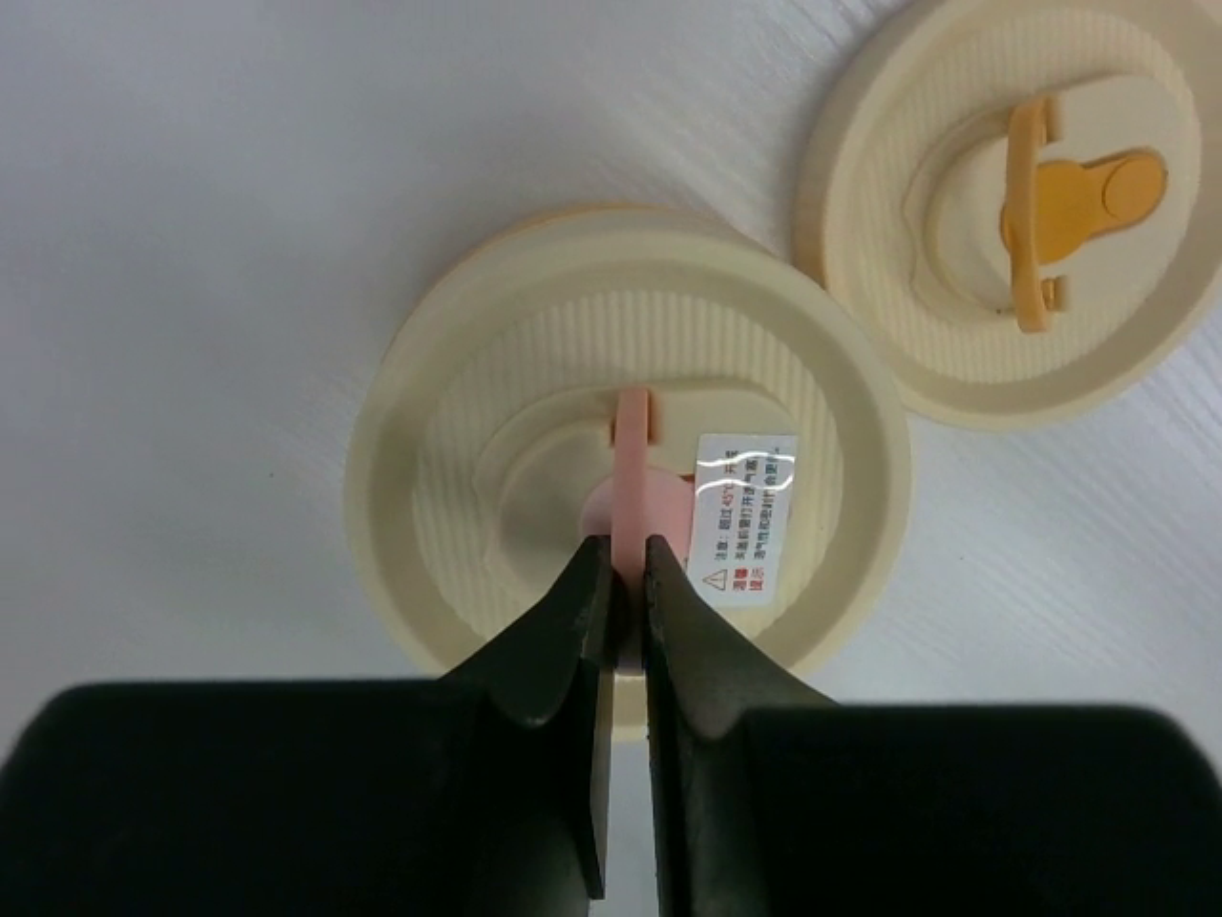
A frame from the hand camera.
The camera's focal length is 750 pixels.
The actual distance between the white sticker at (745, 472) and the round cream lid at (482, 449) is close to 5.3 cm.
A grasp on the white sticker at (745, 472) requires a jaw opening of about 2.0 cm.
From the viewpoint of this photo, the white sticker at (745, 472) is 15.0 cm away.
